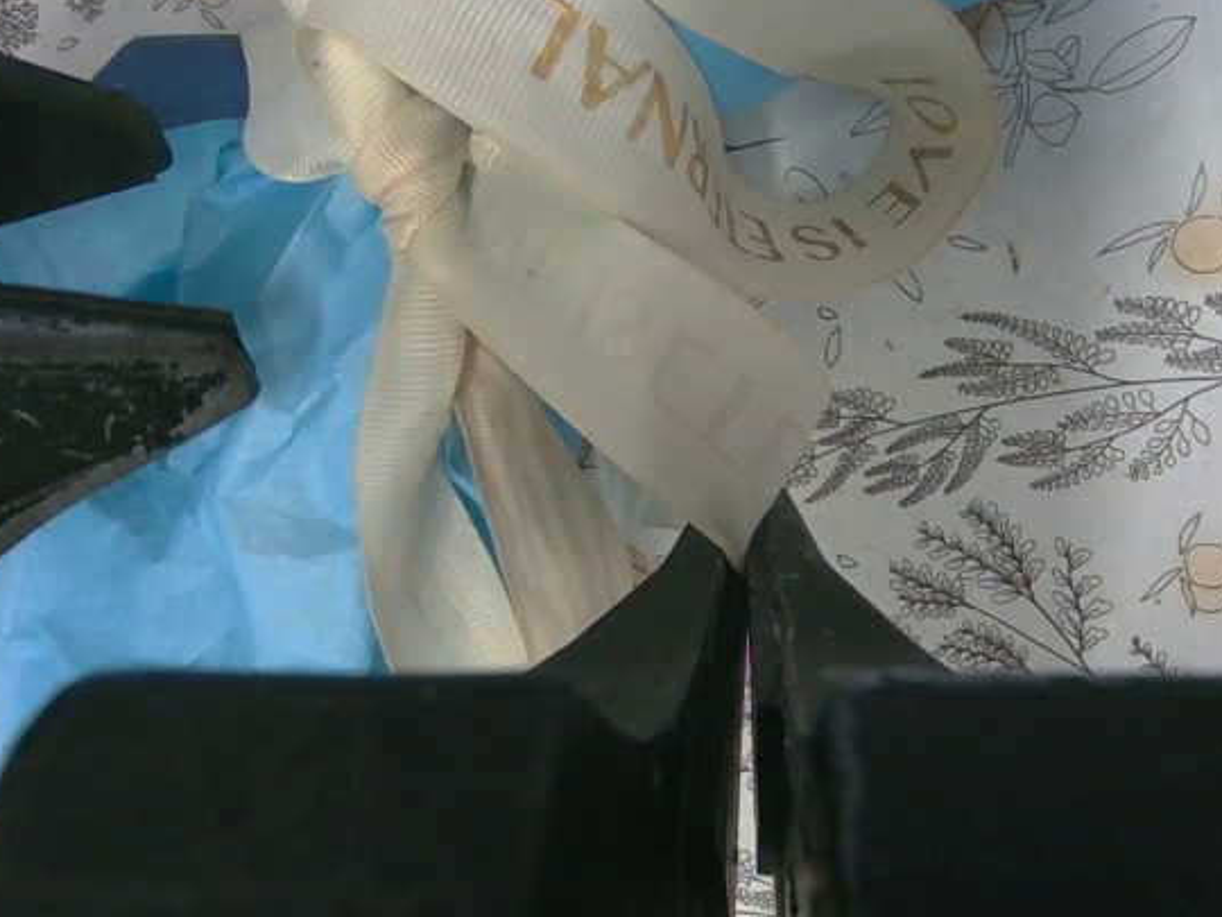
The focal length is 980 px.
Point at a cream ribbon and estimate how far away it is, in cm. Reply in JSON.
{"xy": [474, 73], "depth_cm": 11.3}
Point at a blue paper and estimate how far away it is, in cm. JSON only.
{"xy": [195, 571], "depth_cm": 16.7}
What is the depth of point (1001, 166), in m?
0.18
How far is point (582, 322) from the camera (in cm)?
12.3
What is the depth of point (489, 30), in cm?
11.3
